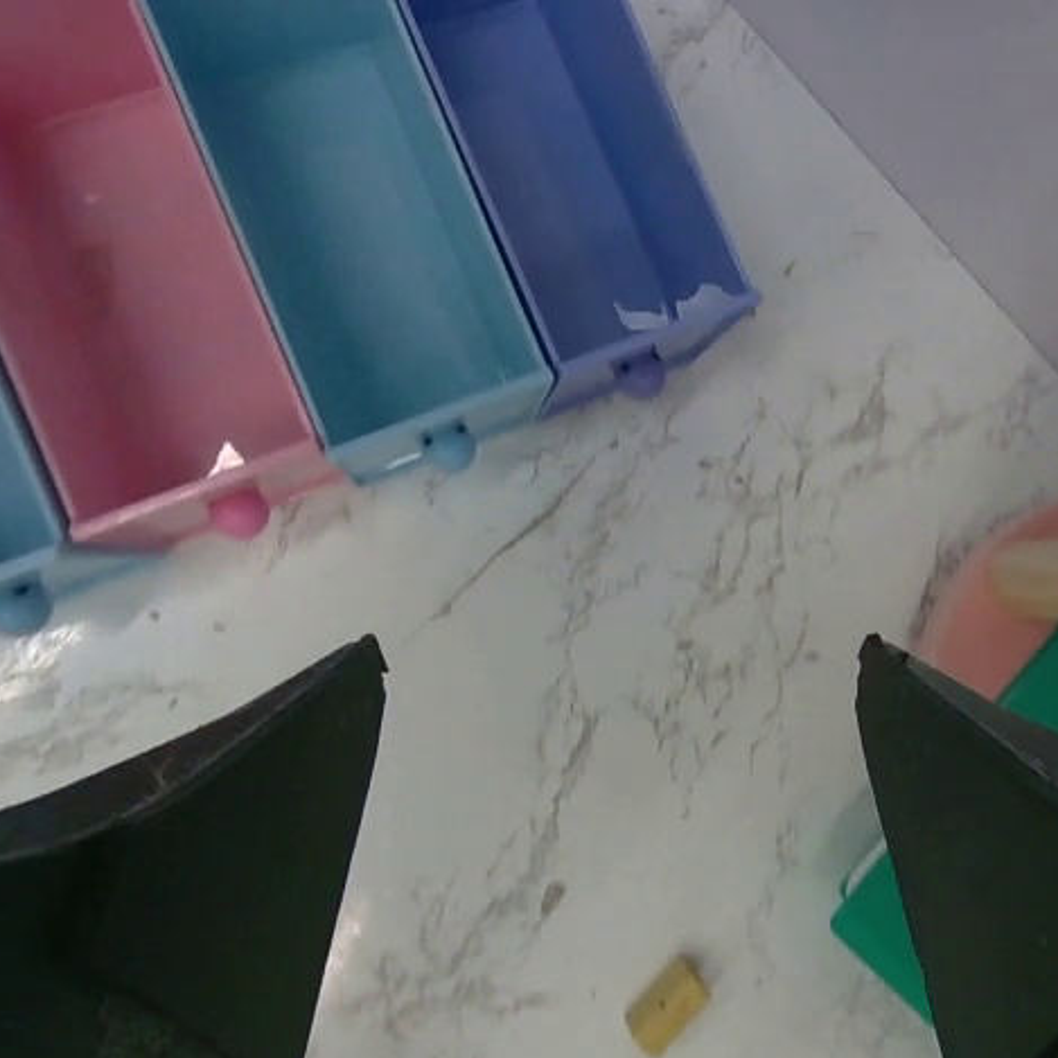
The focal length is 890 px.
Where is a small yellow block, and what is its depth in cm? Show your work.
Location: (673, 998)
Edges: (636, 1040), (696, 975)
Size in the image = sqrt((696 - 636)**2 + (1040 - 975)**2) = 88 px
Real size ~ 3.3 cm
Depth = focal length * real size / size in the image = 890 * 3.3 / 88 = 33.4 cm
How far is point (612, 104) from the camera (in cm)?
33.6
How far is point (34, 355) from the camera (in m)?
0.27
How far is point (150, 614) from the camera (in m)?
0.32
